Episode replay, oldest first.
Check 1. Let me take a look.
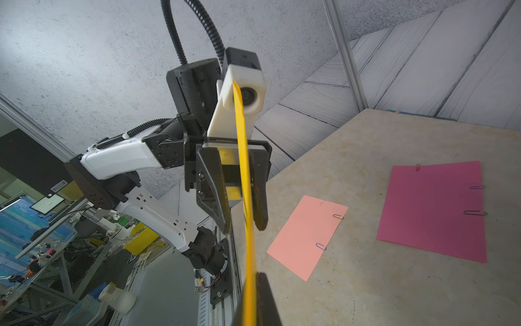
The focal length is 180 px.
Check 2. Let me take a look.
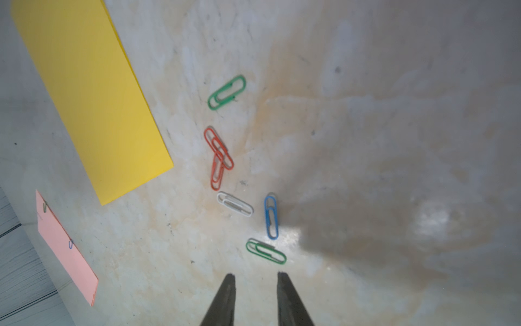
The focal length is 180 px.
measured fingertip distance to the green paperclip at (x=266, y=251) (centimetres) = 2.6
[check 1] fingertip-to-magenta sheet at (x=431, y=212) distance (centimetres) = 42.9
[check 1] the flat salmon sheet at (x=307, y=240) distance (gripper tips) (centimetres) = 40.7
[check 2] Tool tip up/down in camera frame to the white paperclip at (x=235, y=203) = up
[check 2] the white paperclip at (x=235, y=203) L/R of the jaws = left
